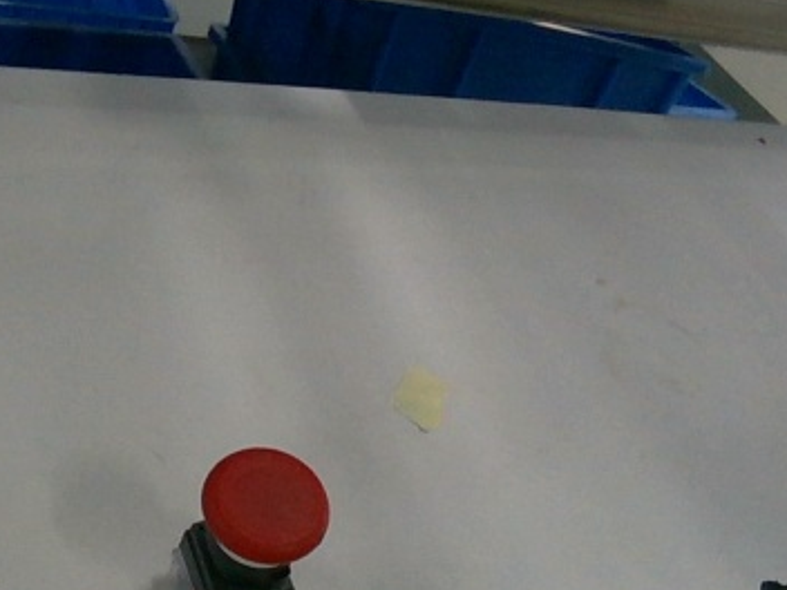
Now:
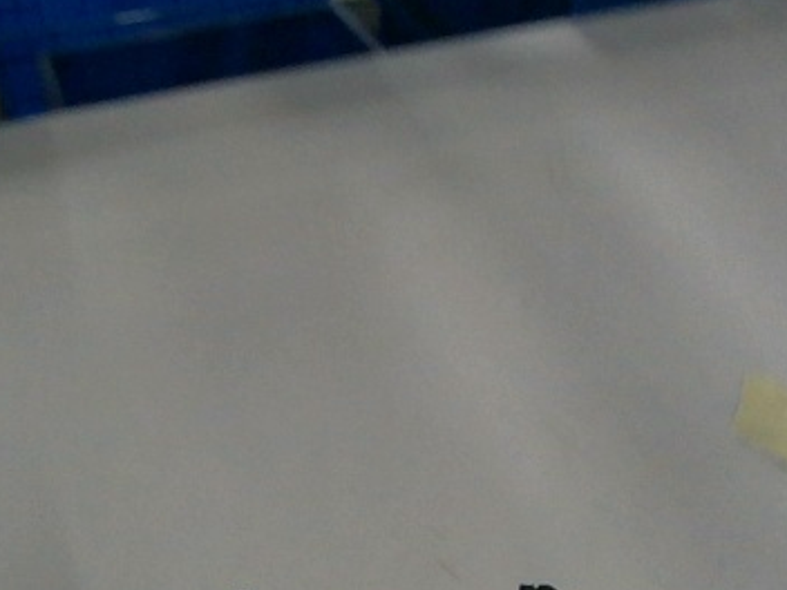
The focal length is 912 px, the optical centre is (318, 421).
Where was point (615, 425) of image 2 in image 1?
[307, 381]
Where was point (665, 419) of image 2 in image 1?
[344, 383]
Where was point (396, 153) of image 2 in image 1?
[185, 155]
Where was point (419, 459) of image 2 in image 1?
[152, 377]
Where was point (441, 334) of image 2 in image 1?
[190, 294]
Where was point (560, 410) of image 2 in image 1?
[268, 363]
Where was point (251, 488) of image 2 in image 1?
[14, 375]
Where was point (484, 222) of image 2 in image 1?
[242, 221]
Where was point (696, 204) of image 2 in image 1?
[406, 242]
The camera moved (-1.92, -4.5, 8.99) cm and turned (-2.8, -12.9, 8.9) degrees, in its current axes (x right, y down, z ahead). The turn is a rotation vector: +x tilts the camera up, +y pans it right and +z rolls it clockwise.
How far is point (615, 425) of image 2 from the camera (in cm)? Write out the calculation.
In image 1: (307, 381)
Lens distortion: small
With the camera's turn undone = (307, 381) rotated by (2.8, 12.9, -8.9) degrees = (505, 321)
Shift in x = 505 - 615 = -110 px
Pixels from centre = 505 - 318 = 187 px
Depth = (focal length · move right - pixels from centre · move ahead) / shift = (912 · (-1.92) - 187 · 8.99) / (-110) = (-1751.04 - 1681.13) / (-110) = -3432.17 / (-110) = 31.2 cm
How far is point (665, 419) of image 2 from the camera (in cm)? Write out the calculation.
In image 1: (344, 383)
Lens distortion: small
With the camera's turn undone = (344, 383) rotated by (2.8, 12.9, -8.9) degrees = (544, 316)
Shift in x = 544 - 665 = -121 px
Pixels from centre = 544 - 318 = 226 px
Depth = (focal length · move right - pixels from centre · move ahead) / shift = (912 · (-1.92) - 226 · 8.99) / (-121) = (-1751.04 - 2031.74) / (-121) = -3782.78 / (-121) = 31.3 cm
